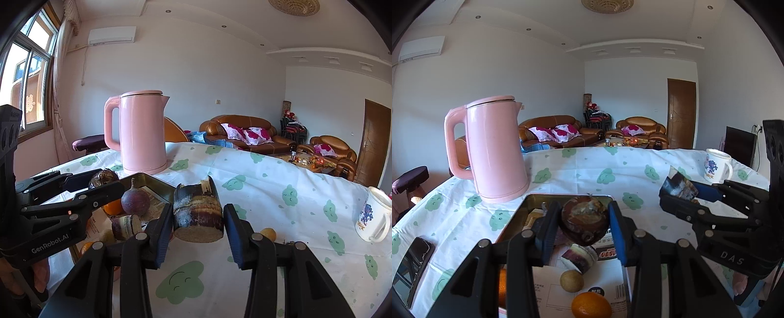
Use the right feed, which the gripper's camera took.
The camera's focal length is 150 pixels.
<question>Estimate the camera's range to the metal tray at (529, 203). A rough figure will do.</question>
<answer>around 24 cm</answer>
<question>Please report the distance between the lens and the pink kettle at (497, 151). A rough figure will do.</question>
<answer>around 27 cm</answer>
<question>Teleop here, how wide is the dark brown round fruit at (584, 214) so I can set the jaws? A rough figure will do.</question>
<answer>around 3 cm</answer>
